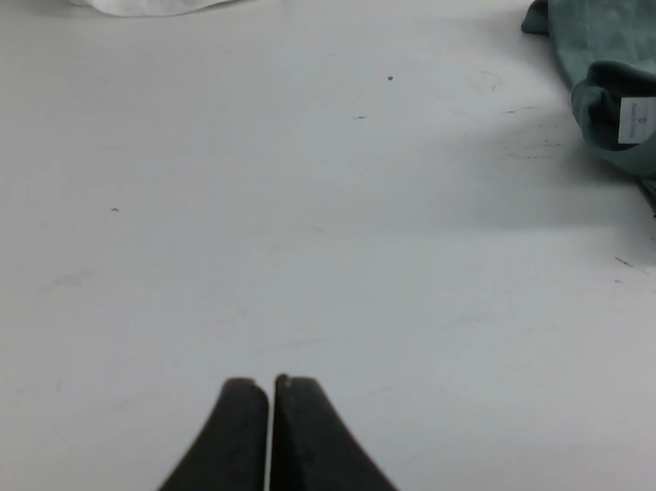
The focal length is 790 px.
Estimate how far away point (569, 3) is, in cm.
47.1
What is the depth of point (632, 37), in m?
0.454
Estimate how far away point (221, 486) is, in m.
0.083
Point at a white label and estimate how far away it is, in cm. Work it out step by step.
Location: (643, 119)
Opposite edges: (643, 142), (646, 97)
Apparent span = √((646 − 643)² + (142 − 97)²) = 45 px
Real span ≈ 1.9 cm
Distance = focal length × real span / apparent span = 790 × 1.9 / 45 = 33.4 cm
